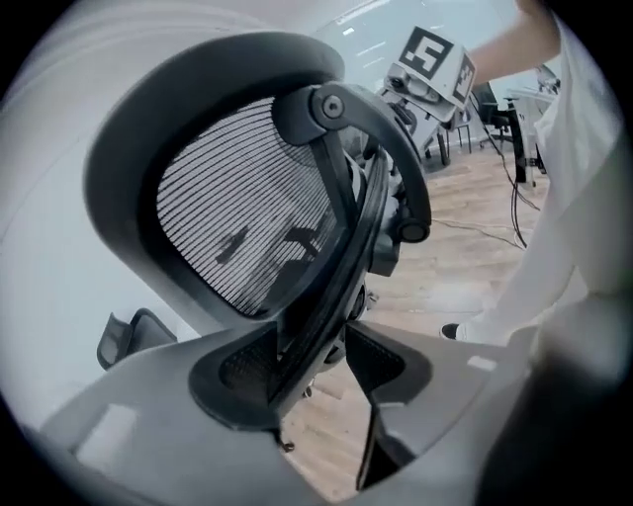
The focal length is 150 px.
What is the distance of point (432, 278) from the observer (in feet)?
2.845

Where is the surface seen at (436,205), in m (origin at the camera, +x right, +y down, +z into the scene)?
(1.223, -0.449, 1.208)

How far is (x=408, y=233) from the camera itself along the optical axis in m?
0.250

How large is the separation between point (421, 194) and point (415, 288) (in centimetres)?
97.2

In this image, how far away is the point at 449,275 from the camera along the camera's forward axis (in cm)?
79.3

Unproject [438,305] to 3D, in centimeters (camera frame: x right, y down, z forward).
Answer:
(77.4, 34.9, 73.5)

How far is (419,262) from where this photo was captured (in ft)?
3.314

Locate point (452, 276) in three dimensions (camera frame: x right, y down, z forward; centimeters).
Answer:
(92.2, 17.6, 77.5)

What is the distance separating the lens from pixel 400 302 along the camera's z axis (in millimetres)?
932

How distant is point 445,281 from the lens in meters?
0.792

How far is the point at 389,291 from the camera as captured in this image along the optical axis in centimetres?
105.0

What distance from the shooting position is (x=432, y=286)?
0.836 metres

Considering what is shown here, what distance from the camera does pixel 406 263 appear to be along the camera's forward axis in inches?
42.91
